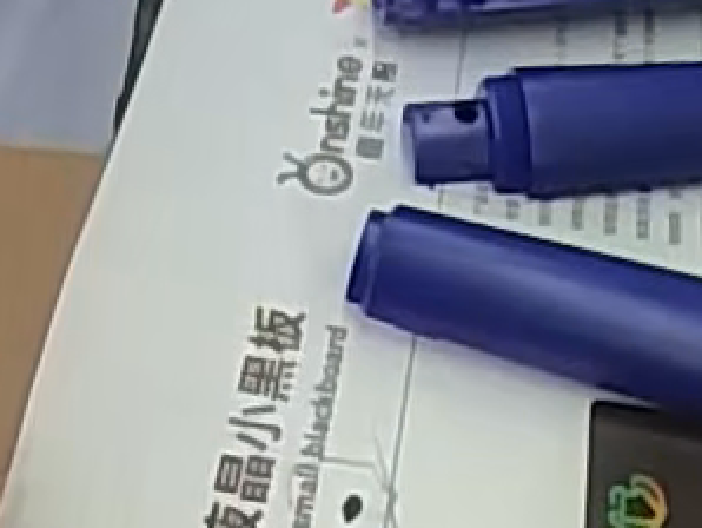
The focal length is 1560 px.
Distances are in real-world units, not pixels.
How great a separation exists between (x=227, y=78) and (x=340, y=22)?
0.036 metres

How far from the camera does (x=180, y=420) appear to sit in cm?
35.4

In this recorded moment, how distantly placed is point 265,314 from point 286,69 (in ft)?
0.275

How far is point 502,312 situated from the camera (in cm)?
36.0

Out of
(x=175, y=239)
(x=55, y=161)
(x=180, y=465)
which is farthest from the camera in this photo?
(x=55, y=161)

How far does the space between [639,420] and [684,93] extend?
0.092 metres

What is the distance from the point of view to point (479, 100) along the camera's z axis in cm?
40.0

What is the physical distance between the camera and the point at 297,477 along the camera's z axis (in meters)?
0.344

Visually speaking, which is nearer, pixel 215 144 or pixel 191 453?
pixel 191 453

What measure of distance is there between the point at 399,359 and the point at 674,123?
9.8 centimetres

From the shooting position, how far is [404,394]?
1.184ft

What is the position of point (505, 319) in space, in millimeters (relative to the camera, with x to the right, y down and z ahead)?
(36, 13, 360)

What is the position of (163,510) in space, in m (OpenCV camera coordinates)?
(-0.040, 0.053, 0.340)

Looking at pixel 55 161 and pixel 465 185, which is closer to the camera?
pixel 465 185

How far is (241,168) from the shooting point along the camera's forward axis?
0.400 m

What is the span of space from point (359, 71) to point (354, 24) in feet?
0.055

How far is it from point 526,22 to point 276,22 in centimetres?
6.9

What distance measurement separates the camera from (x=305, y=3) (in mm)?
434

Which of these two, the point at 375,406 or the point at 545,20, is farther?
the point at 545,20

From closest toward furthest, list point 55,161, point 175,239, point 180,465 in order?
point 180,465
point 175,239
point 55,161

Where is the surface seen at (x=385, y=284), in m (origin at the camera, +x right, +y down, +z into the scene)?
(0.008, 0.005, 0.362)

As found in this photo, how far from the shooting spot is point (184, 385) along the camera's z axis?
360 millimetres

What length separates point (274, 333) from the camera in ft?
1.201
